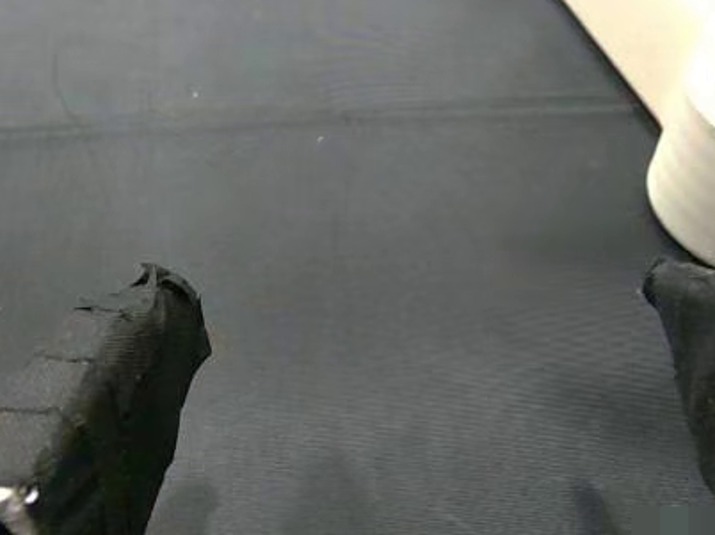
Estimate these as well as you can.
Q: Tell me the distance from the viewpoint to the surface at [406, 310].
(A) 8.8 centimeters
(B) 4.7 centimeters
(C) 16.5 centimeters
(D) 2.5 centimeters
A: (C) 16.5 centimeters
Q: From this vantage point, how far off is the surface at [504, 162]?
(A) 41.9 centimeters
(B) 199.0 centimeters
(C) 19.2 centimeters
(D) 91.3 centimeters
A: (C) 19.2 centimeters
Q: Which is further off, the surface at [52, 109] or the surface at [516, 237]?
(A) the surface at [52, 109]
(B) the surface at [516, 237]
A: (A) the surface at [52, 109]
Q: the depth at the surface at [434, 239]?
(A) 17.7 centimeters
(B) 12.4 centimeters
A: (A) 17.7 centimeters
Q: I'd like to know which is nearer the camera: the surface at [24, 407] or the surface at [184, 171].
(A) the surface at [184, 171]
(B) the surface at [24, 407]
A: (B) the surface at [24, 407]
